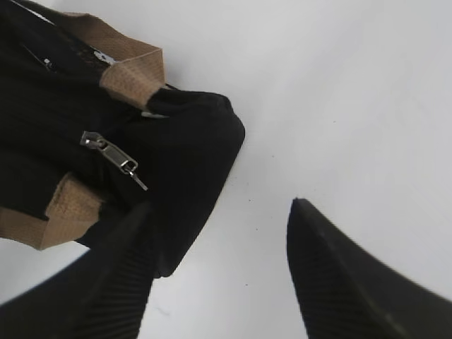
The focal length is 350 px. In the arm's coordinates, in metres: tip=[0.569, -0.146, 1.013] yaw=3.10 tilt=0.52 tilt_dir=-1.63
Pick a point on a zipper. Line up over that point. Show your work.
Zipper: at (114, 157)
Spot straight below the gripper: (218, 202)
Offset right in the image ≈ -0.053 m
Offset up in the image ≈ 0.030 m
Image right, in the arm's axes = (cos(yaw), sin(yaw)) = (cos(3.10), sin(3.10)) = (-0.999, 0.042)
Image up, in the arm's axes = (-sin(yaw), cos(yaw)) = (-0.042, -0.999)
Move = offset right × image right + offset up × image up = -0.053 × (-0.999, 0.042) + 0.030 × (-0.042, -0.999) = (0.052, -0.032) m
Goal = tip + move = (0.569, -0.146) + (0.052, -0.032) = (0.621, -0.178) m
Length of the move = √(0.052² + (-0.032)²) = 0.061 m
Lined up before moving (within 0.02 m)? 0.061 ≥ 0.02, so no
